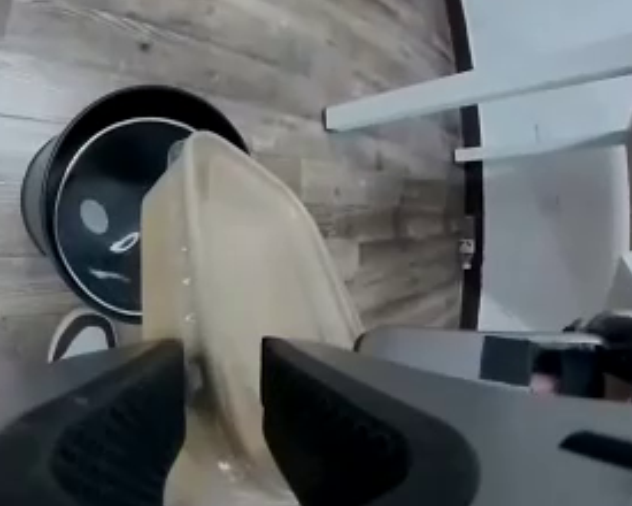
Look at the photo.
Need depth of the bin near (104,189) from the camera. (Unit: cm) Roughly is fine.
47

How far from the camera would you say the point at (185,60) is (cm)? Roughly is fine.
56

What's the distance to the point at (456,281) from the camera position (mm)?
1686

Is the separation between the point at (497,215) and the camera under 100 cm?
no

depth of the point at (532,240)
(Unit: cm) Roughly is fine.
157

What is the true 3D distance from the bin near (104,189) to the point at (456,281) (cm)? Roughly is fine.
158

